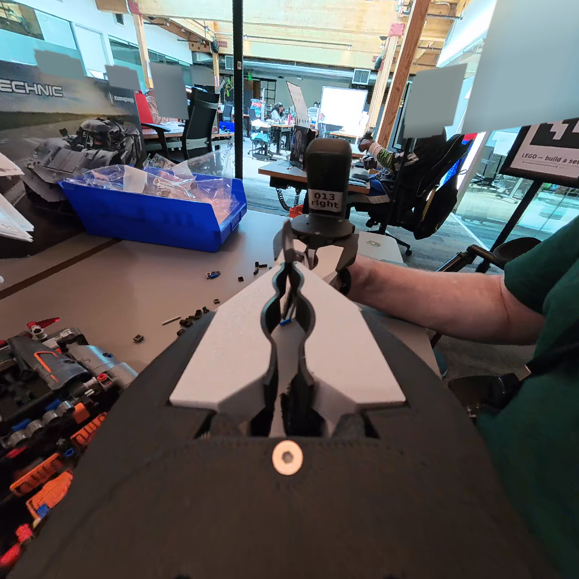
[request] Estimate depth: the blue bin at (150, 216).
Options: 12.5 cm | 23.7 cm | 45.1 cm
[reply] 45.1 cm
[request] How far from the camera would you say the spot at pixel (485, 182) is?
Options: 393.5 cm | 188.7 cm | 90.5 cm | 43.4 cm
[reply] 393.5 cm
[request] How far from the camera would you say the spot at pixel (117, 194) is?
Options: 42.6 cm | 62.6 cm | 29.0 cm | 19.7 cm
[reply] 42.6 cm
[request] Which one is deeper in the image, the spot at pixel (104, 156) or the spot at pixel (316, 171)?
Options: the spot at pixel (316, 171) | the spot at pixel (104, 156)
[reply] the spot at pixel (104, 156)
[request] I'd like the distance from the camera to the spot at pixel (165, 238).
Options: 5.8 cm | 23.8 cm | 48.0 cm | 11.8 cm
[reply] 48.0 cm
